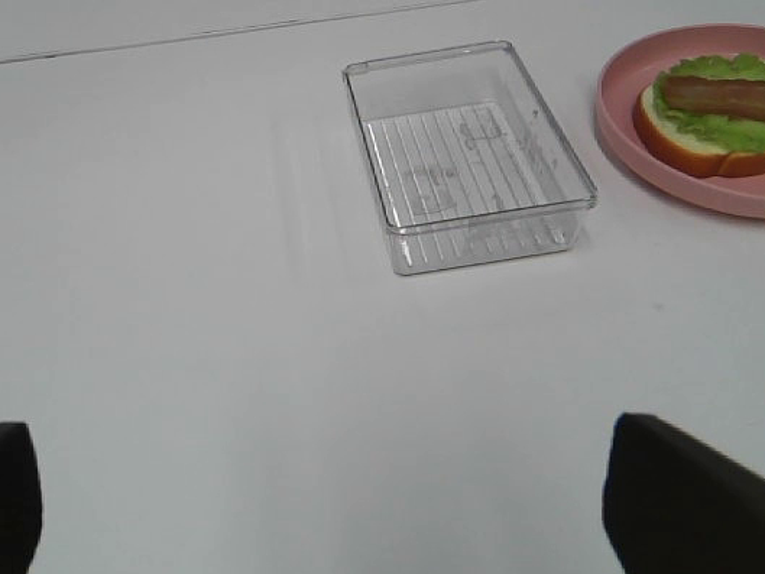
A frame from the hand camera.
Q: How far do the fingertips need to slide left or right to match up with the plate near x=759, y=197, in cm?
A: Right 28.6cm.
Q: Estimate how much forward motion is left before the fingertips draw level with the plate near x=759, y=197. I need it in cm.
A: About 34.5cm.
